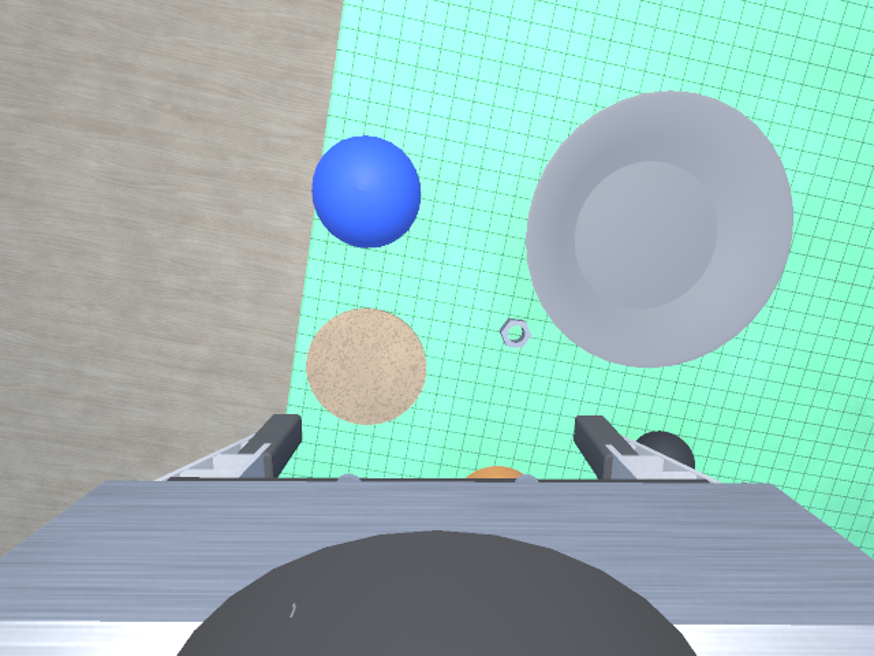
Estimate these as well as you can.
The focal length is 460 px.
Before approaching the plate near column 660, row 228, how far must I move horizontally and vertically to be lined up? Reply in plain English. 15.6 centimetres to the right and 6.2 centimetres up in the gripper's frame.
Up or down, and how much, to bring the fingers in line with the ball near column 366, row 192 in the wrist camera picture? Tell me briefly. 8.1 centimetres up in the tool frame.
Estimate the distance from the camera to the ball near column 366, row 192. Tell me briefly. Around 25.2 centimetres.
